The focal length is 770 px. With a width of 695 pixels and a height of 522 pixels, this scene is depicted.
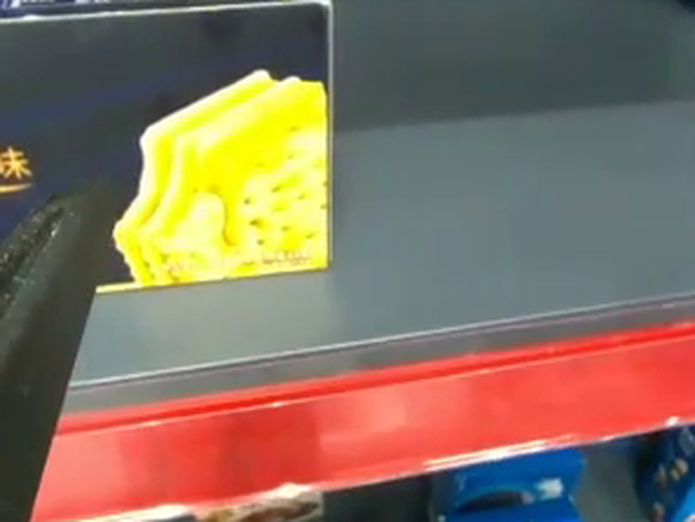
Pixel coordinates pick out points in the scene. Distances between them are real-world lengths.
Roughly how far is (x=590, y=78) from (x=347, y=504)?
1.412ft

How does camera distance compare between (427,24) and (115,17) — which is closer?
(115,17)

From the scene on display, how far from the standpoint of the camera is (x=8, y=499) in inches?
3.48

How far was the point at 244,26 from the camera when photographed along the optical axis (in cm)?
22.0

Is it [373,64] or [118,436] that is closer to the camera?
[118,436]

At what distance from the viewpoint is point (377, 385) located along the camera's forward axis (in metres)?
0.26

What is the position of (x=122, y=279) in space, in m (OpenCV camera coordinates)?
(-0.082, 0.007, 0.277)

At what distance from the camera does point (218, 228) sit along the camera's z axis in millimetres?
269

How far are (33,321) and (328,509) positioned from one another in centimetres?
60.9

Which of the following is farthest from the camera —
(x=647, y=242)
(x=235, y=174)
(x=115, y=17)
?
(x=647, y=242)

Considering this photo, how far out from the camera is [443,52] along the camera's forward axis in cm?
40.8

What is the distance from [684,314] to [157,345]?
0.631 feet

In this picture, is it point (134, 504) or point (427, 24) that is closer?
point (134, 504)

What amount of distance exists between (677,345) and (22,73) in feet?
0.79

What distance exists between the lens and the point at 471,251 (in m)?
0.30

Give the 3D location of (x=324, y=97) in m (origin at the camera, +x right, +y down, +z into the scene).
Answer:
(-0.008, -0.052, 0.241)

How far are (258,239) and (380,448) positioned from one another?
8.6 cm

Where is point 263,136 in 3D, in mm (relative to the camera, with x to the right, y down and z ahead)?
(-27, -40, 247)

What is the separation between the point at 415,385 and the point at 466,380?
1.8 cm

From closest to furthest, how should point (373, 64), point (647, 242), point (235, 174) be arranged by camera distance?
point (235, 174) < point (647, 242) < point (373, 64)

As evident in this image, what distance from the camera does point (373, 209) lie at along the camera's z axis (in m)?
0.32

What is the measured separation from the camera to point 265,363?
0.26 metres

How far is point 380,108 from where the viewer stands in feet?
1.21
